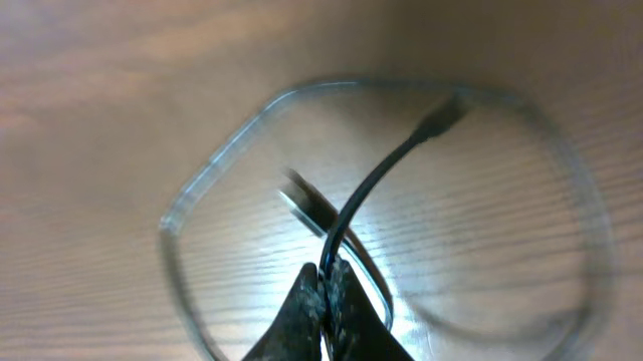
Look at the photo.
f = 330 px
<question>Guess how far the surface at column 194, row 97 is from the lens. (Unit: cm)</question>
<answer>19.1 cm</answer>
<question>need distance the surface at column 458, row 179 to the surface at column 454, row 154
(Unit: cm)</question>
<answer>1.3 cm</answer>
<question>Depth to the surface at column 302, row 71, please. (Unit: cm)</question>
<answer>17.7 cm</answer>
<question>Find the distance between the surface at column 187, row 48 and the camera. (Unit: cm)</question>
<answer>18.8 cm</answer>
<question>What's the range from the camera to the surface at column 458, row 179? (Unit: cm)</question>
<answer>17.0 cm</answer>
